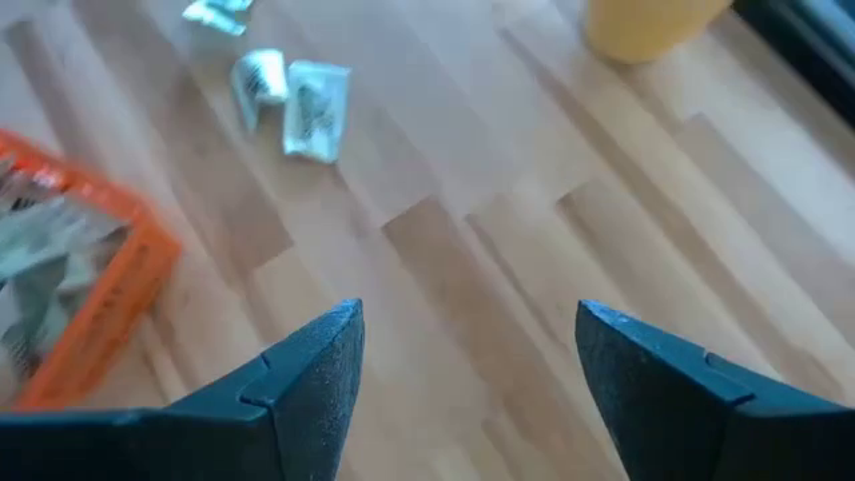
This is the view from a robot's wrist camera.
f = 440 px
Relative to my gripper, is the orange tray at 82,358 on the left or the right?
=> Should be left.
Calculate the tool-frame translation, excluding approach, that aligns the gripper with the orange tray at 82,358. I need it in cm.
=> You'd move 17.2 cm left and 6.3 cm down.
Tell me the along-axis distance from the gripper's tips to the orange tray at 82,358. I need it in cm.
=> About 6.9 cm along the axis.
